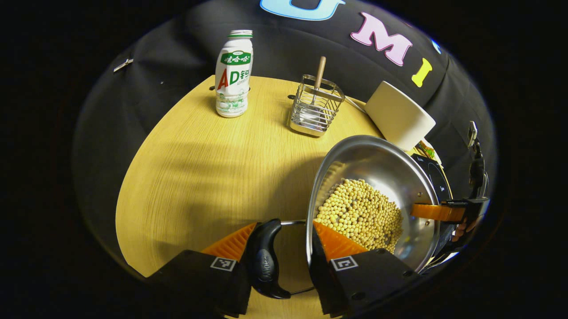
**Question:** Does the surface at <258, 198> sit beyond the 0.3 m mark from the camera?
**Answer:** no

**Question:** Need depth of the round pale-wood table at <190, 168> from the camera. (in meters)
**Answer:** 0.168 m

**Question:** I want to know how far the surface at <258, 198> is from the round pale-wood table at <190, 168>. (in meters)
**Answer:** 0.107 m

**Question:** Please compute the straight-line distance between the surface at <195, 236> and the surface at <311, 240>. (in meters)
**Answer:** 0.131 m

